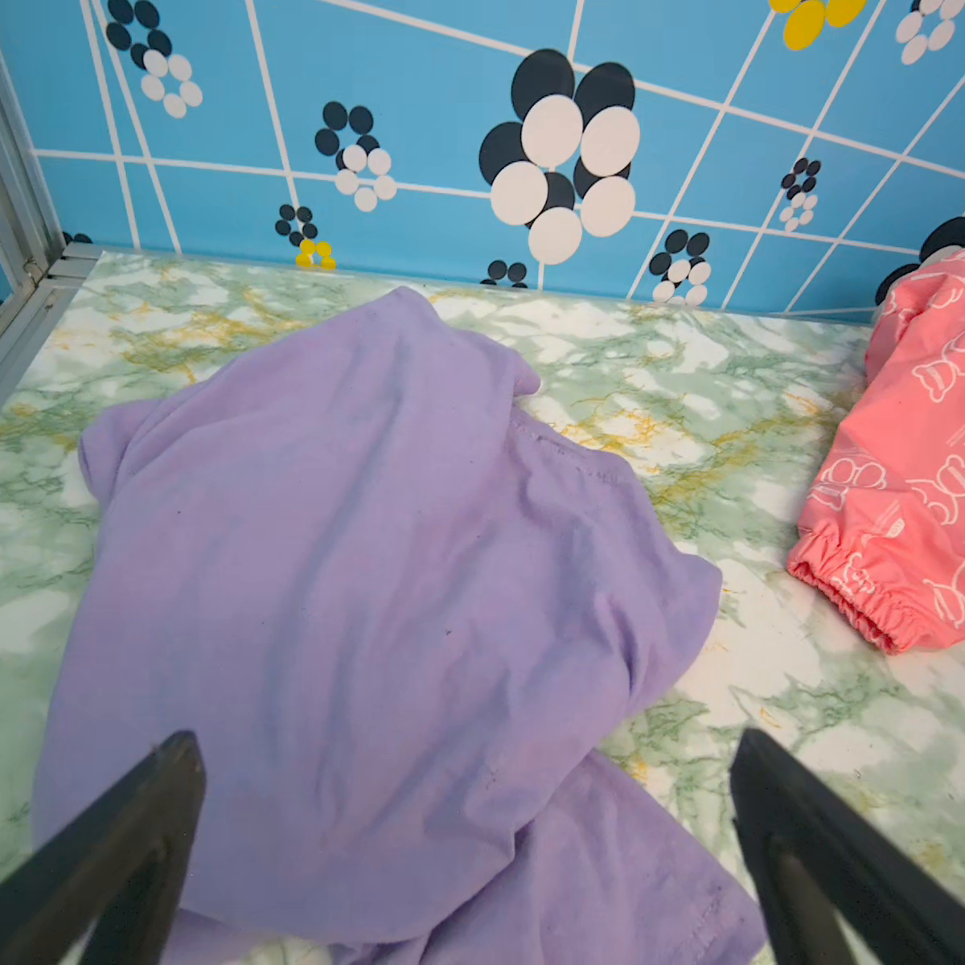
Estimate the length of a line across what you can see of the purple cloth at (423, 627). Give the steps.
Physical span: about 30.7 cm
Opposite edges: (73, 627), (709, 627)
Span in pixels = 709 - 73 = 636 px
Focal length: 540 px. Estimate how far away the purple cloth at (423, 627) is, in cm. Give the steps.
Depth = focal length * physical span / span in pixels = 540 * 30.7 / 636 = 26.1 cm
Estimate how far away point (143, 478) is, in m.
0.282
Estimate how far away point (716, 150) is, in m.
0.518
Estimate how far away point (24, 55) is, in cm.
41.2
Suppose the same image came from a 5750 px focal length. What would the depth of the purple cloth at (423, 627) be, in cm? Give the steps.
Depth = focal length * physical span / span in pixels = 5750 * 30.7 / 636 = 277.6 cm
